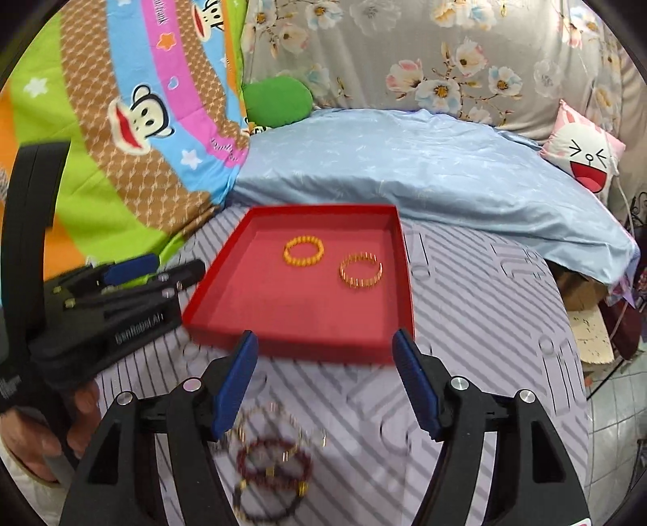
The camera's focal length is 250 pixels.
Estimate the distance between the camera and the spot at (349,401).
21.1 centimeters.

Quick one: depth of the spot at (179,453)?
4.3 centimeters.

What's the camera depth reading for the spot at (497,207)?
41.3 centimeters.

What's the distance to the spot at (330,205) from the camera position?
38.0 centimeters.

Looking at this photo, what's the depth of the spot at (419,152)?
58.8 centimeters.

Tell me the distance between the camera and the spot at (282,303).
30.6 centimeters.

